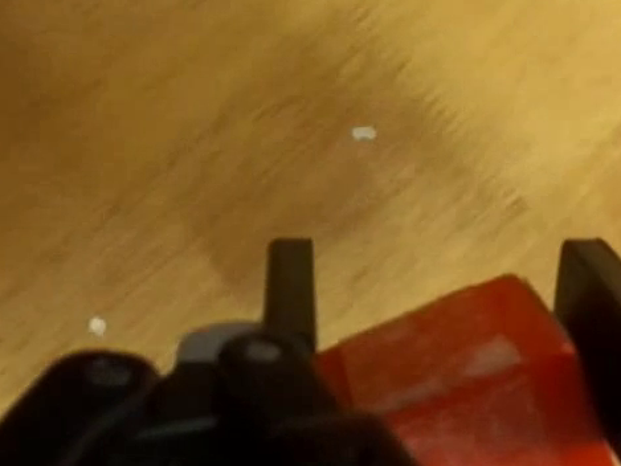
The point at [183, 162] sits 24 centimetres from the camera.
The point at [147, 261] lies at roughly 24 centimetres from the camera.
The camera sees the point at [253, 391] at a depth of 12 centimetres.
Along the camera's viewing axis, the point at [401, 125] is 25 centimetres out.
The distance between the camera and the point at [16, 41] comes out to 23 centimetres.
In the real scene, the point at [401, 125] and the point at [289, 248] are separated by 10 centimetres, point to point.
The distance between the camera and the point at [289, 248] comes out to 16 centimetres.
